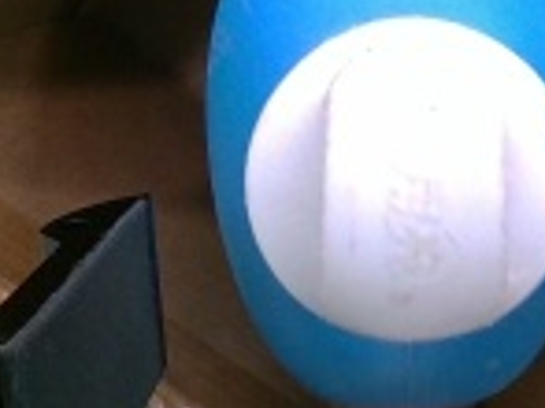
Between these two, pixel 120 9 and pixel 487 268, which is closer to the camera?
pixel 487 268

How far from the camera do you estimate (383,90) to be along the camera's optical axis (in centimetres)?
6.8

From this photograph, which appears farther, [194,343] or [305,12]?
[194,343]

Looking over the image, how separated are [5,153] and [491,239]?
4.17 inches

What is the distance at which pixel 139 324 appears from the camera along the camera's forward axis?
0.310 feet

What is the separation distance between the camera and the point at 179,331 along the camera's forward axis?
0.139 meters

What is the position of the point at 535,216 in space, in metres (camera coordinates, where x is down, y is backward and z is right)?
(0.001, -0.073, 0.025)

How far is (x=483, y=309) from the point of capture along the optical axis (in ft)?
0.247

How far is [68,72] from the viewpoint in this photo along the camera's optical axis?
20.8 centimetres

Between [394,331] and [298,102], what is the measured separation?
2.4 centimetres

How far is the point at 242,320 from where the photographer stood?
154mm

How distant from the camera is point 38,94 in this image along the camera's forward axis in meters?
0.184

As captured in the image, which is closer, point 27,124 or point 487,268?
point 487,268

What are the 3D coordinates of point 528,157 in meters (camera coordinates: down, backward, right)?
(-0.004, -0.071, 0.023)

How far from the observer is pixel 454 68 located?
68 millimetres

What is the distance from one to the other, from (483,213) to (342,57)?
1.9cm

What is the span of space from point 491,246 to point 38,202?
9.5 centimetres
